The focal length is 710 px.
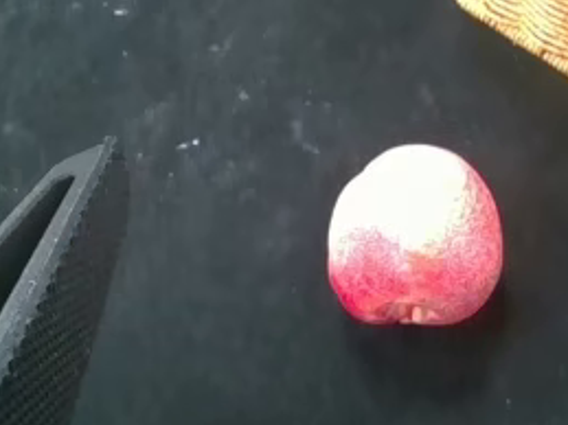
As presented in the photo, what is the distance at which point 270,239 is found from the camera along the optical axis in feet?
1.086

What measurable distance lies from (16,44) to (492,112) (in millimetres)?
264

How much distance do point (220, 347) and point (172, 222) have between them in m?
0.066

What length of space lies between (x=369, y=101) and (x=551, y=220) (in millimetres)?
102

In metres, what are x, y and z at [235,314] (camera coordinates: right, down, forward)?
(-0.021, 0.046, 0.323)

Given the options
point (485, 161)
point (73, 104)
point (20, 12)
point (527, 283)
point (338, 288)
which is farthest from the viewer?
point (20, 12)

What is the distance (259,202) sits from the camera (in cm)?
33.8

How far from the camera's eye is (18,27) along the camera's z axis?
1.350 ft

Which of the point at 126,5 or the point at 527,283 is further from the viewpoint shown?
the point at 126,5

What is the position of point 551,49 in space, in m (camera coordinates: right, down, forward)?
(0.122, -0.075, 0.316)

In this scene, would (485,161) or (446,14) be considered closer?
(485,161)

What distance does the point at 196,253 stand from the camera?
1.106 feet

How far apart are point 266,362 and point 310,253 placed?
5.2 centimetres

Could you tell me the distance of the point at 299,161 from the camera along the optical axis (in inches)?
13.44

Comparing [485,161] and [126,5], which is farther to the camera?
[126,5]

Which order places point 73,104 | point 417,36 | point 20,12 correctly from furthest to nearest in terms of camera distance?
point 20,12 → point 73,104 → point 417,36

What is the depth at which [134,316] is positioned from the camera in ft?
1.094

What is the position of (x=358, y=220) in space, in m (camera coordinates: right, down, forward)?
(0.028, 0.003, 0.262)

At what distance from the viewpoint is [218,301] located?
32.7 centimetres

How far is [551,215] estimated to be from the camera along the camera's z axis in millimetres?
304

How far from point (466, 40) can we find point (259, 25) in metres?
0.107

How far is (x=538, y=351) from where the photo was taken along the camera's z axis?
0.287m

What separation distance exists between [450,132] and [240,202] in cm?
10.4
